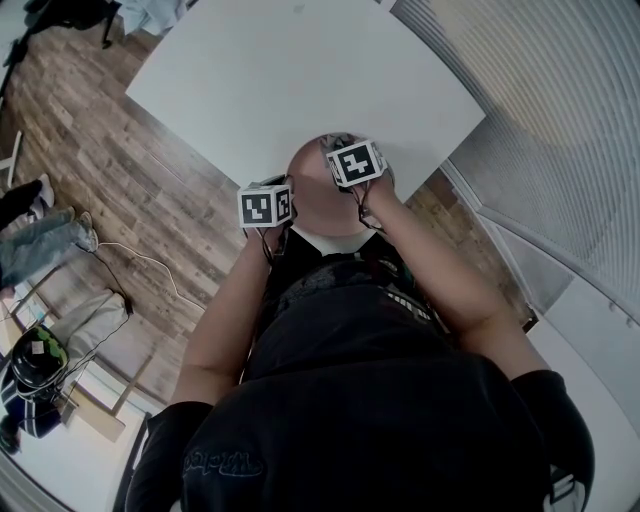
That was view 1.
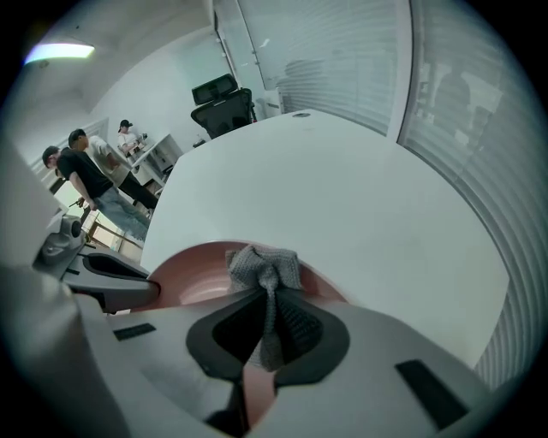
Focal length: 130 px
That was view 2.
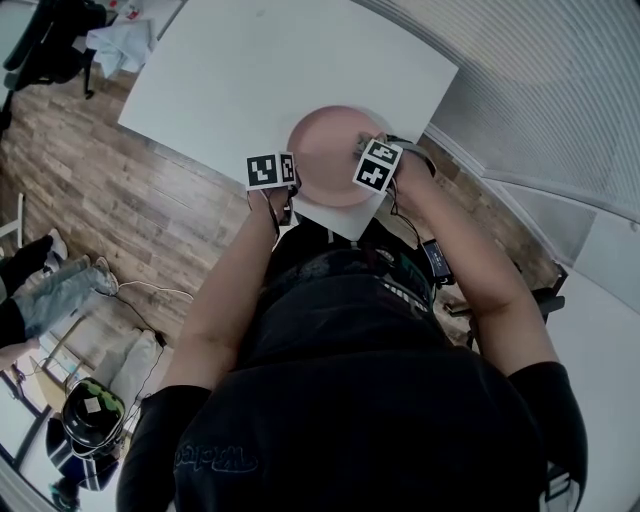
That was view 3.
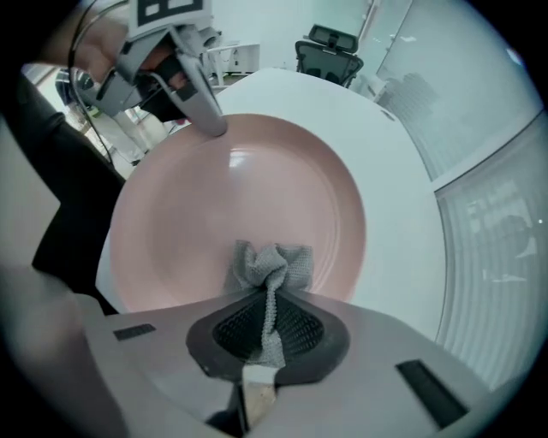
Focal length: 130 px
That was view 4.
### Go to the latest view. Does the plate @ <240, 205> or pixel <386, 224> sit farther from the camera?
Of the plate @ <240, 205> and pixel <386, 224>, the camera is farther from pixel <386, 224>.

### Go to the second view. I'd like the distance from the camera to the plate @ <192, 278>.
Relative to the camera, the plate @ <192, 278> sits at a depth of 12.1 cm.

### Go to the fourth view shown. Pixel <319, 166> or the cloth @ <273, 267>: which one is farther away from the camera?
Out of pixel <319, 166> and the cloth @ <273, 267>, the one further from the camera is pixel <319, 166>.

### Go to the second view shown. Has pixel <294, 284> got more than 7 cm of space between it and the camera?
yep

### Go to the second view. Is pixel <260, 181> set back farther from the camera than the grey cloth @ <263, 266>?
yep

